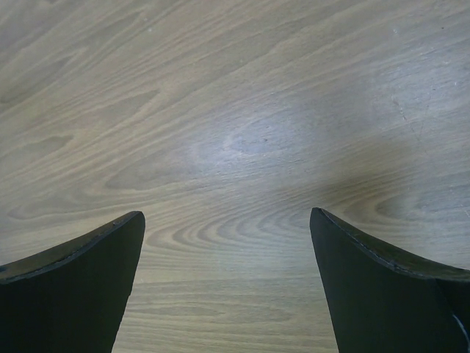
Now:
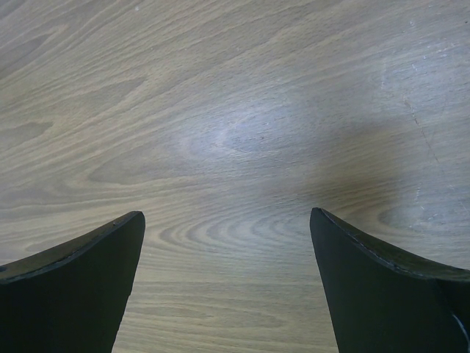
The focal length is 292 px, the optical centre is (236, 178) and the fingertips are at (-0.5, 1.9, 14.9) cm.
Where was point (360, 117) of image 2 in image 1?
[353, 116]
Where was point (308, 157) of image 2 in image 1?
[308, 155]
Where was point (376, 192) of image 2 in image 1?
[372, 184]
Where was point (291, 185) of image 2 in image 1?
[294, 182]
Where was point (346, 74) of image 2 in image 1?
[339, 79]
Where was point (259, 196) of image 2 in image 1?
[264, 194]
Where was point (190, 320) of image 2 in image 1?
[203, 318]
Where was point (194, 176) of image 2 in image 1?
[204, 179]
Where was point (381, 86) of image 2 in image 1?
[371, 87]
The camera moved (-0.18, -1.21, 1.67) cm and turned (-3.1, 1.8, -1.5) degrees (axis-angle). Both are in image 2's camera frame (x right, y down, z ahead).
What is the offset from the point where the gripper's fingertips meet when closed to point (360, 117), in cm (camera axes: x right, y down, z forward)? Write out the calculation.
In image 1: (353, 116)
Lens distortion: small
With the camera's turn undone = (353, 116) rotated by (3.1, -1.8, 1.5) degrees = (346, 103)
Shift in x = 346 - 360 = -14 px
Pixels from centre = 346 - 236 = 110 px
Depth = (focal length × move right - pixels from centre × move ahead) / shift = (292 × (-0.18) - 110 × 1.67) / (-14) = (-52.56 - 183.7) / (-14) = -236.26 / (-14) = 16.9 cm
Right of the camera = (x - centre x) × depth / focal length = (360 - 236) × 16.9 / 292 = 7.2 cm
Down from the camera = (y - centre y) × depth / focal length = (117 - 178) × 16.9 / 292 = -3.5 cm
Offset = (right, down, depth) - fingertips = (7.2, -3.5, 16.9) - (-0.5, 1.9, 14.9) = (7.7, -5.4, 2.0) cm
If I closed now, would that point be between the fingertips? no
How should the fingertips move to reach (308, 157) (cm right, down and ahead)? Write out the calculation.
In image 1: (308, 155)
Lens distortion: small
With the camera's turn undone = (308, 155) rotated by (3.1, -1.8, 1.5) degrees = (299, 141)
Shift in y = 141 - 157 = -16 px
Pixels from centre = 141 - 178 = -37 px
Depth = (focal length × move down - pixels from centre × move ahead) / shift = (292 × (-1.21) - (-37) × 1.67) / (-16) = (-353.32 - (-61.79)) / (-16) = -291.53 / (-16) = 18.2 cm
Right of the camera = (x - centre x) × depth / focal length = (308 - 236) × 18.2 / 292 = 4.5 cm
Down from the camera = (y - centre y) × depth / focal length = (157 - 178) × 18.2 / 292 = -1.3 cm
Offset = (right, down, depth) - fingertips = (4.5, -1.3, 18.2) - (-0.5, 1.9, 14.9) = (5.0, -3.2, 3.3) cm
If I closed now, would that point be between the fingertips? no
